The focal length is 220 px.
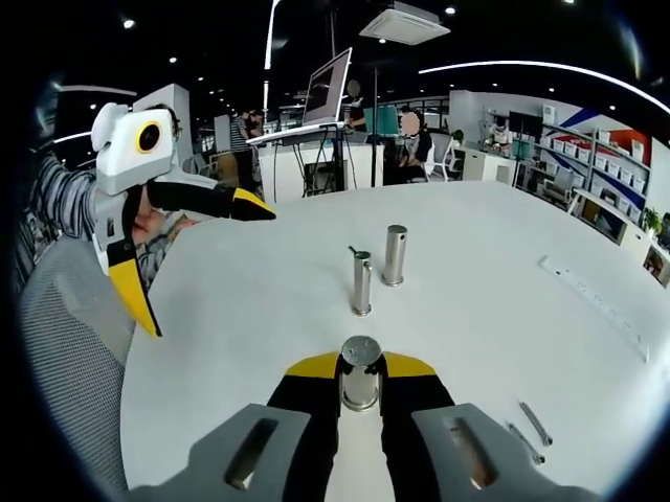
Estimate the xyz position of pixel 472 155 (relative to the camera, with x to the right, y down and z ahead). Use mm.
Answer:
(1889, -1534, 2742)

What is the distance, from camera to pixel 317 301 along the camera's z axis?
0.22m

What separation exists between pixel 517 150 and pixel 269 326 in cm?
431.0

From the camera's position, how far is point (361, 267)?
0.18 meters

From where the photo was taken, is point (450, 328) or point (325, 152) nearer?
point (450, 328)

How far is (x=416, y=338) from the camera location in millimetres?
178

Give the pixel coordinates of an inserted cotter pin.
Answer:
[353, 252]

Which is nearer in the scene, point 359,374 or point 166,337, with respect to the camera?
point 359,374

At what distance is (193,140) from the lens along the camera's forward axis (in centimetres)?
327.7

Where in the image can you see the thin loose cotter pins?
(534, 424)

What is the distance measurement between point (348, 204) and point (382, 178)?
1.83 metres

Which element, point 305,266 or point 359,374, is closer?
point 359,374

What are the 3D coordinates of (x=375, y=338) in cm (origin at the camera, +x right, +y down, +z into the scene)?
(2.3, 7.1, 18.1)

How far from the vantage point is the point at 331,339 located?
0.595ft

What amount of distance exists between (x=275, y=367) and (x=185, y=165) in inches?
156.32

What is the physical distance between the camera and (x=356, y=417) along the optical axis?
0.12 m

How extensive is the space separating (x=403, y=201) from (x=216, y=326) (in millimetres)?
441

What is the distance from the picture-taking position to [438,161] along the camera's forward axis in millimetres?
2217

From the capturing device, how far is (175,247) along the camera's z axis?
330 millimetres
